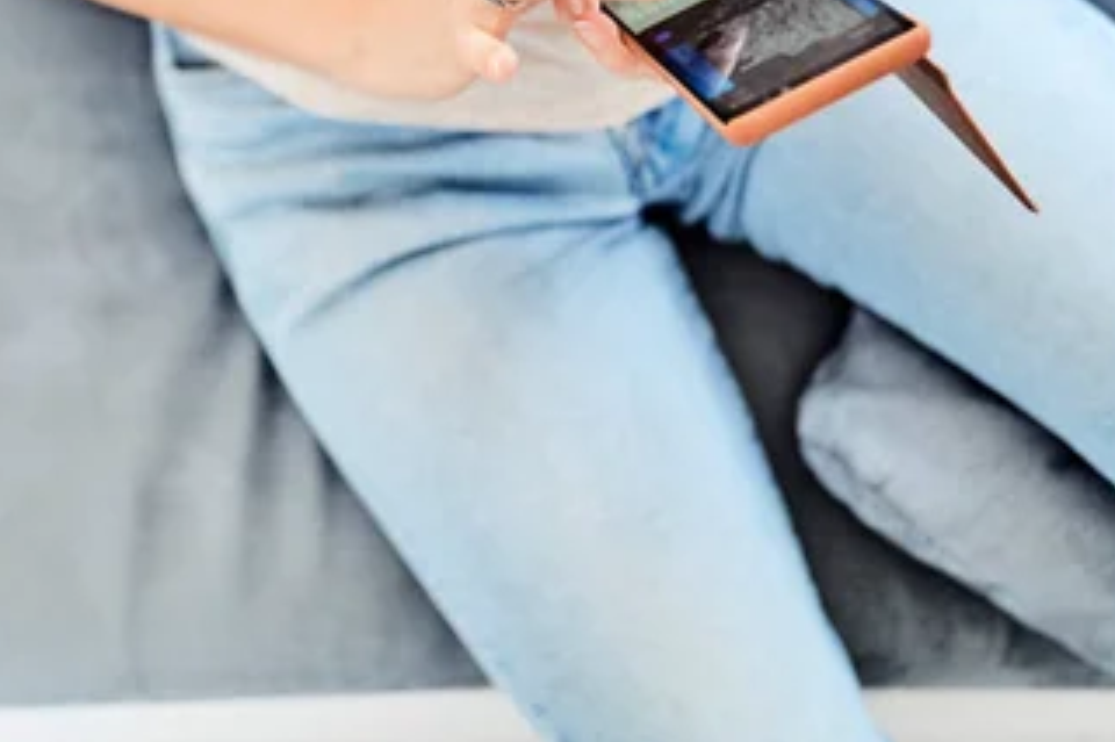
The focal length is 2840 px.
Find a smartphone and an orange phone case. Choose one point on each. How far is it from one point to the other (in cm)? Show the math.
Smartphone: at (768, 33), depth ≈ 110.3 cm
Orange phone case: at (851, 81), depth ≈ 108.0 cm
Gap across the image ≈ 3.5 cm
Depth gap = 110.3 - 108.0 = 2.3 cm
Straight-line distance = √(gap across the image² + depth gap²) = √(3.5² + 2.3²) = 4.2 cm
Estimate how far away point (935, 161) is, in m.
1.307
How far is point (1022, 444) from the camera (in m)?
1.346
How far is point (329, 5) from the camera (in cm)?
128.1
